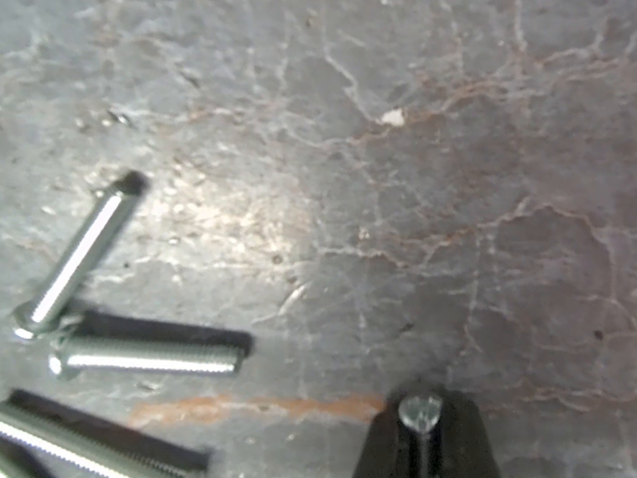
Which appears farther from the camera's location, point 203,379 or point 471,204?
point 203,379

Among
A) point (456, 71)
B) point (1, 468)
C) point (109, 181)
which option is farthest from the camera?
point (1, 468)

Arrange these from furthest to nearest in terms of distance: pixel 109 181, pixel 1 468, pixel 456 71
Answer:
pixel 1 468
pixel 109 181
pixel 456 71

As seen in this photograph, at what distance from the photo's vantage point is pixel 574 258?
0.276ft

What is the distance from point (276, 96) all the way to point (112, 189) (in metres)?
0.033

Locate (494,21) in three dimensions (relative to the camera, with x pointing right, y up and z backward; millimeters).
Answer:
(29, 33, -72)

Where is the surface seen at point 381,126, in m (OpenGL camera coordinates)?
(0.011, 0.019, -0.083)

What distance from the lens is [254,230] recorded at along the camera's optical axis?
3.78 inches

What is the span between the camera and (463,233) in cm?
8.7

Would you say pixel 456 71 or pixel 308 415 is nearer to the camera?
pixel 456 71

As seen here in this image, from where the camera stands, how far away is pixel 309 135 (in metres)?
0.087

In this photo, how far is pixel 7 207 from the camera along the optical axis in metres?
0.105

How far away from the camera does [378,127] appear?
0.084 m

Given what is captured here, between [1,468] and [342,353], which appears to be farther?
[1,468]

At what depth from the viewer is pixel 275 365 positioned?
10.6cm

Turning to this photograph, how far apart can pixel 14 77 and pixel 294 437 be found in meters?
0.083

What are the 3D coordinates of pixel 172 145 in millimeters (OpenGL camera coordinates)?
(-25, 16, -93)

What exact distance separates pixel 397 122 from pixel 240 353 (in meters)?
0.053

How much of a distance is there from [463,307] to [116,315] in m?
0.069

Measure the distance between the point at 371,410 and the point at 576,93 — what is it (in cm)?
7.2

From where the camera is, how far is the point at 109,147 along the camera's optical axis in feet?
0.315

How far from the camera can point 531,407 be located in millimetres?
98

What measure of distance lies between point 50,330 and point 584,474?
0.365 ft
